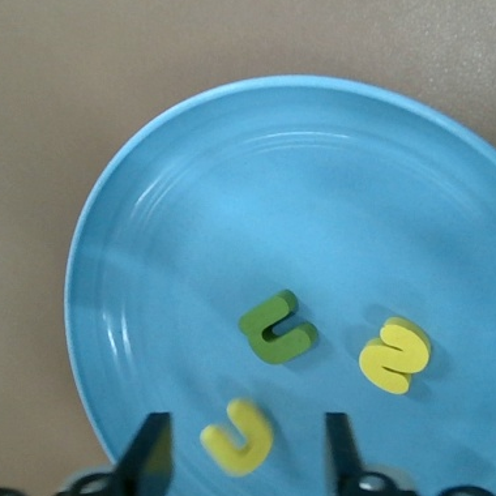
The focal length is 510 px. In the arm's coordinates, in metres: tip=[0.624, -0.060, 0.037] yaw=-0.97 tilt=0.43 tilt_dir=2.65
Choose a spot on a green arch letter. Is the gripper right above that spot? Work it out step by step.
Green arch letter: at (263, 317)
Going straight down, the gripper lands at: (285, 383)
Offset right in the image ≈ -0.008 m
Offset up in the image ≈ 0.027 m
Image right, in the arm's axes = (cos(yaw), sin(yaw)) = (cos(-0.97), sin(-0.97)) = (0.565, -0.825)
Image up, in the arm's axes = (-sin(yaw), cos(yaw)) = (0.825, 0.565)
Move = offset right × image right + offset up × image up = -0.008 × (0.565, -0.825) + 0.027 × (0.825, 0.565) = (0.018, 0.022) m
Target = tip + move = (0.624, -0.060) + (0.018, 0.022) = (0.642, -0.038) m
Length of the move = √(0.018² + 0.022²) = 0.028 m
Lined up (within 0.02 m)? 0.028 ≥ 0.02, so no
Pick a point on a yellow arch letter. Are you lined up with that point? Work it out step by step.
Yellow arch letter: at (257, 441)
Going straight down, the gripper lands at: (285, 383)
Offset right in the image ≈ -0.011 m
Offset up in the image ≈ -0.027 m
Image right, in the arm's axes = (cos(yaw), sin(yaw)) = (cos(-0.97), sin(-0.97)) = (0.565, -0.825)
Image up, in the arm's axes = (-sin(yaw), cos(yaw)) = (0.825, 0.565)
Move = offset right × image right + offset up × image up = -0.011 × (0.565, -0.825) + (-0.027) × (0.825, 0.565) = (-0.028, -0.006) m
Target = tip + move = (0.624, -0.060) + (-0.028, -0.006) = (0.596, -0.066) m
Length of the move = √((-0.028)² + (-0.006)²) = 0.029 m
Lined up (within 0.02 m)? 0.029 ≥ 0.02, so no
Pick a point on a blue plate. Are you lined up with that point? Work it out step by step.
Blue plate: at (312, 189)
Going straight down, the gripper lands at: (285, 383)
Offset right in the image ≈ 0.010 m
Offset up in the image ≈ 0.076 m
Image right, in the arm's axes = (cos(yaw), sin(yaw)) = (cos(-0.97), sin(-0.97)) = (0.565, -0.825)
Image up, in the arm's axes = (-sin(yaw), cos(yaw)) = (0.825, 0.565)
Move = offset right × image right + offset up × image up = 0.010 × (0.565, -0.825) + 0.076 × (0.825, 0.565) = (0.068, 0.035) m
Target = tip + move = (0.624, -0.060) + (0.068, 0.035) = (0.692, -0.025) m
Length of the move = √(0.068² + 0.035²) = 0.076 m
Lined up (within 0.02 m)? 0.076 ≥ 0.02, so no
